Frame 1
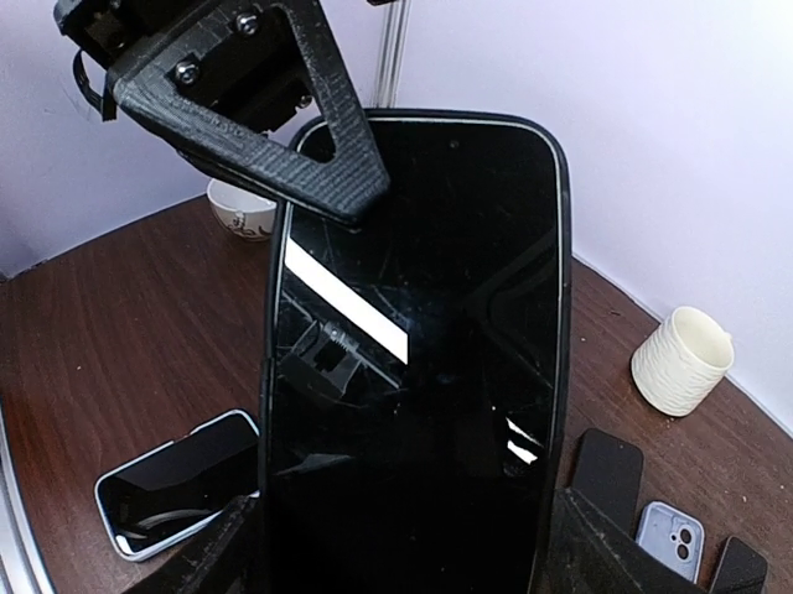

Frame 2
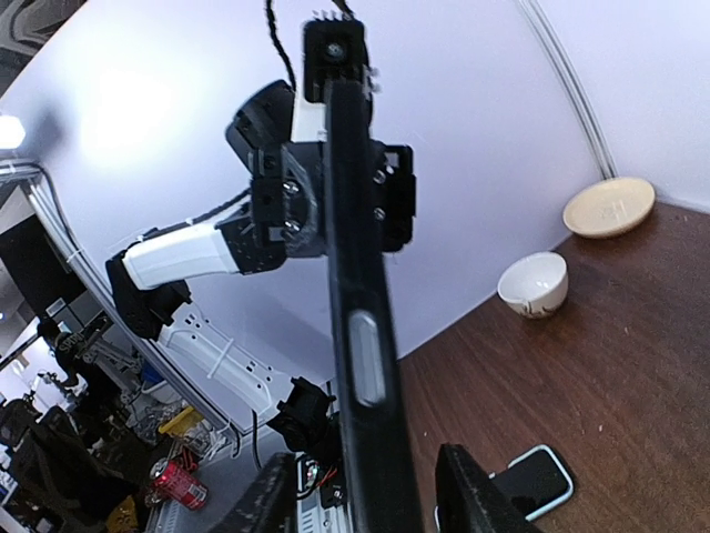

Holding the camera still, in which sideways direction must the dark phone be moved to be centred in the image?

left

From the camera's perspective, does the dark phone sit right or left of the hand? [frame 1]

right

